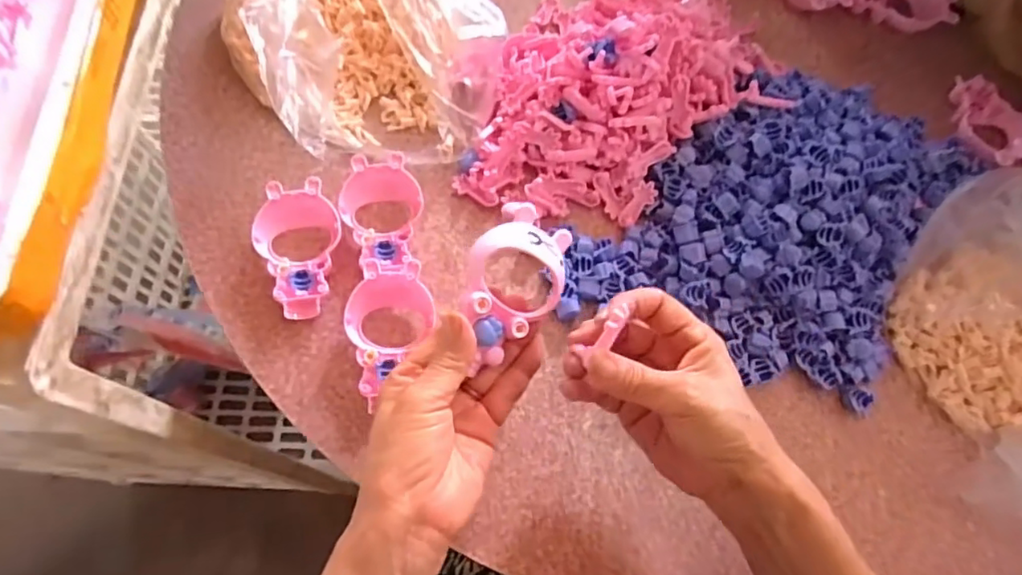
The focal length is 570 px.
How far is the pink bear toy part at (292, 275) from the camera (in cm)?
41.9
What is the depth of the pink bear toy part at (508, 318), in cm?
33.0
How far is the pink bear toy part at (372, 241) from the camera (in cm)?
43.1
